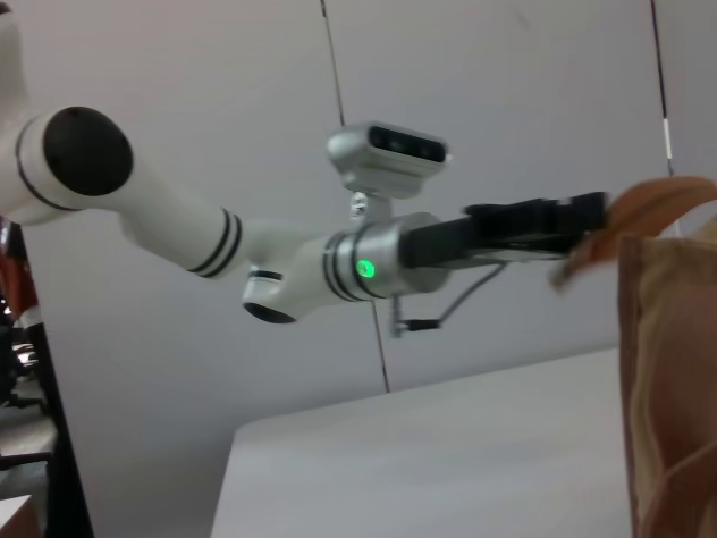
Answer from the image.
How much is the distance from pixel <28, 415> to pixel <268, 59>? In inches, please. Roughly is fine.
They're about 122 in apart.
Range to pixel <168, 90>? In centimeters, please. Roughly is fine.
Estimated at 81 cm.
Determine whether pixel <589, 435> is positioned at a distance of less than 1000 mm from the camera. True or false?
True.
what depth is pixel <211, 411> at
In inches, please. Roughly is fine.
Around 34 in.
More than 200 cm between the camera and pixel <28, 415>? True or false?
True.
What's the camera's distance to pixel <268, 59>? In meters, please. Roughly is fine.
Close to 0.82 m.
